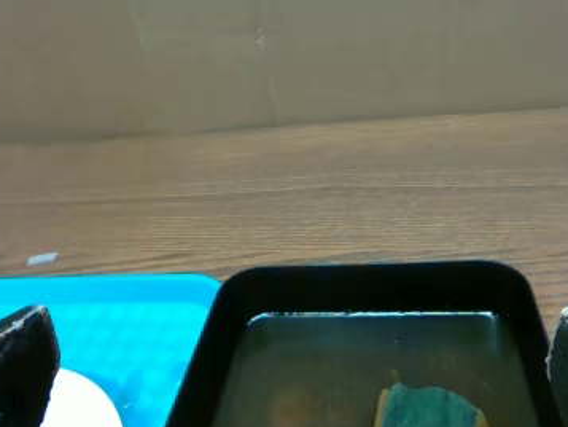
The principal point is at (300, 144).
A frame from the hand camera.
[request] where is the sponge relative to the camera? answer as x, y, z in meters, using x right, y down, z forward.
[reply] [0.061, 0.136, 0.262]
